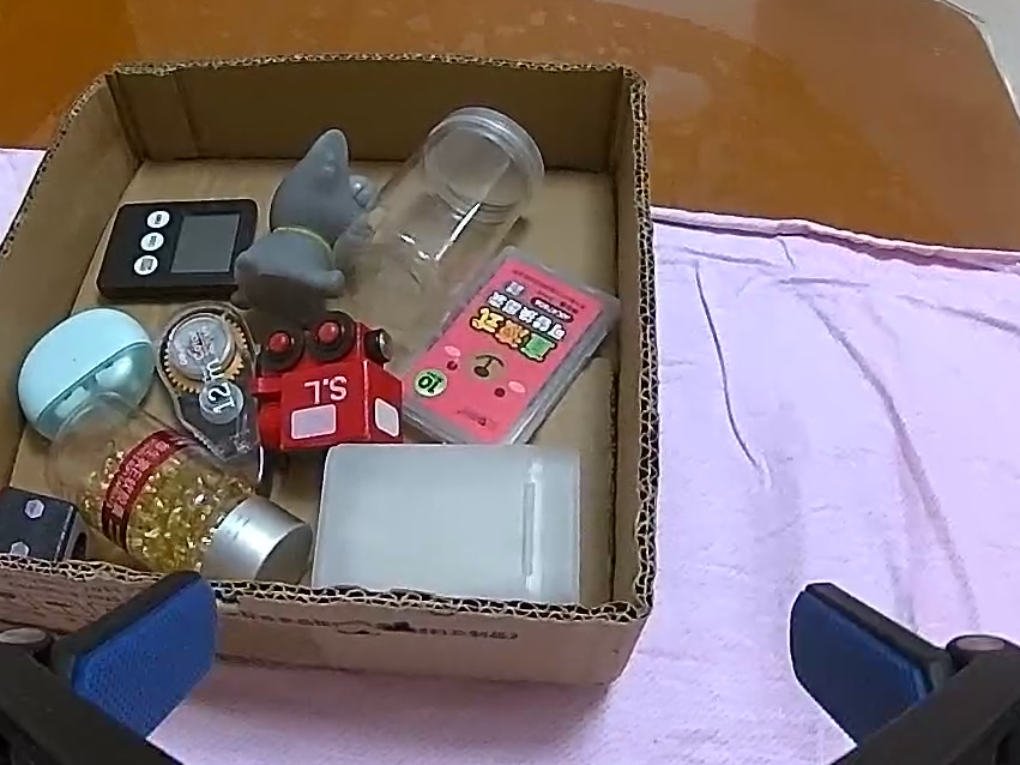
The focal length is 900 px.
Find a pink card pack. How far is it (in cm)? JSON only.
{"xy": [507, 347], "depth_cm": 34.0}
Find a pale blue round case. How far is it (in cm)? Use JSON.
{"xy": [82, 366], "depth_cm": 32.1}
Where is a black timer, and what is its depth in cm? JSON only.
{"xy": [176, 246], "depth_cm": 37.7}
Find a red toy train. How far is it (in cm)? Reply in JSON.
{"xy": [329, 396], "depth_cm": 30.3}
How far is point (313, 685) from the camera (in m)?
0.299
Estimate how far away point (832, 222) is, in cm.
43.0
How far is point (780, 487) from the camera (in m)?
0.344
